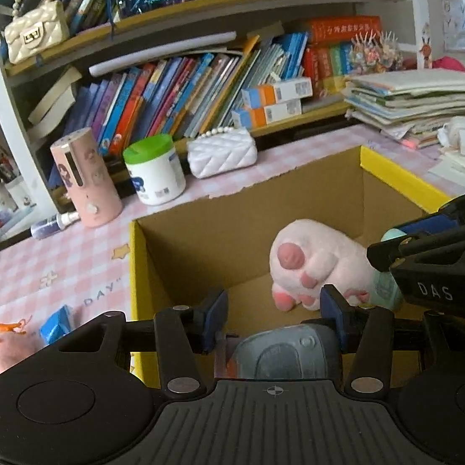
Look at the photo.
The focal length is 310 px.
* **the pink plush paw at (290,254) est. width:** 2.3 cm.
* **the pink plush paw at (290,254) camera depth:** 25.9 cm.
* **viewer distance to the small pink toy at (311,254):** 26.0 cm.
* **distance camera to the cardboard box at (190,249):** 29.3 cm.
